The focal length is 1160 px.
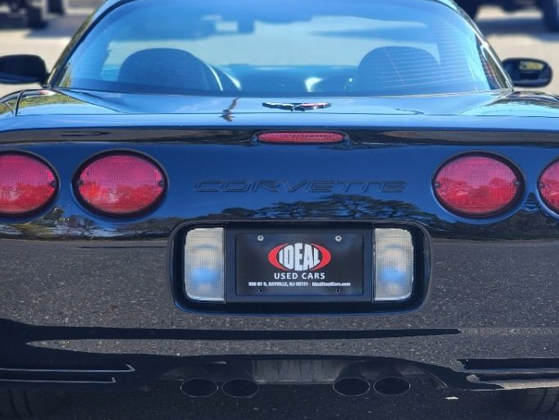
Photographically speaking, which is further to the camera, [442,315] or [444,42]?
[444,42]

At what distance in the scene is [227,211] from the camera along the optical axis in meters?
3.03

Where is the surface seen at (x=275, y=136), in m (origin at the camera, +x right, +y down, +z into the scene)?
(-0.01, -0.20, 3.10)

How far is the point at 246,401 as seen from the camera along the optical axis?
3.91m

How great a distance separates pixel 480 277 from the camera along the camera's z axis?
123 inches

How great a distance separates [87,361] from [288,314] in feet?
1.86

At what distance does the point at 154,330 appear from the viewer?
10.2 ft

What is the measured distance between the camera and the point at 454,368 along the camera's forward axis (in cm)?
319

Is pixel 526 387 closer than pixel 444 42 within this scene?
Yes

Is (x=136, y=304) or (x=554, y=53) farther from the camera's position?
(x=554, y=53)

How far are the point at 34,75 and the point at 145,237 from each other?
6.46ft

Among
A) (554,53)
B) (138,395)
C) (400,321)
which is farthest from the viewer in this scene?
(554,53)

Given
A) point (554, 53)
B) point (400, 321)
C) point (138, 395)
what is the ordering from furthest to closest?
point (554, 53) > point (138, 395) > point (400, 321)

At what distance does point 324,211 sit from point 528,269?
59cm

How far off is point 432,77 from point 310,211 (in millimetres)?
1161

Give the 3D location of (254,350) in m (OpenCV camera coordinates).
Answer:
(-0.07, 0.38, 3.11)

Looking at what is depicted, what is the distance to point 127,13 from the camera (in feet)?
14.4

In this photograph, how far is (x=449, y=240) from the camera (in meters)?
3.08

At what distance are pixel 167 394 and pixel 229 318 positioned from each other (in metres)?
1.01

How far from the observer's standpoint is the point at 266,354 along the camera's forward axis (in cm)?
311

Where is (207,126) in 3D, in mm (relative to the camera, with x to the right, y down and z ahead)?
(-195, -224, 3117)

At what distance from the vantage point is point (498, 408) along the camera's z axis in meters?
3.85

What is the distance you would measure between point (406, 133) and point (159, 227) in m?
0.71
